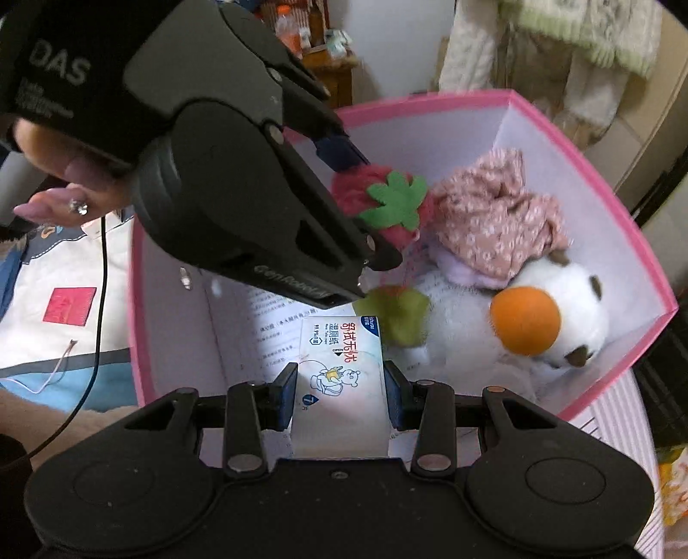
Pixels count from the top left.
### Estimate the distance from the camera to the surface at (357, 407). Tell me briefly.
Looks like 12.4 centimeters.

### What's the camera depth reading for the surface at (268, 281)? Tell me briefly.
Roughly 9.0 centimeters from the viewpoint.

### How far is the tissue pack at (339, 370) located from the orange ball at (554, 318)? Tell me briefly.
Roughly 12.7 centimeters.

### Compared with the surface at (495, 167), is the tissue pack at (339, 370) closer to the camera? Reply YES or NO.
YES

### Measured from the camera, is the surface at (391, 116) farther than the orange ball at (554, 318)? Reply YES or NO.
YES

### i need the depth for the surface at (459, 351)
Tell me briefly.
Around 17.7 centimeters.

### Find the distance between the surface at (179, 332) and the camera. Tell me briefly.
About 16.8 centimeters from the camera.

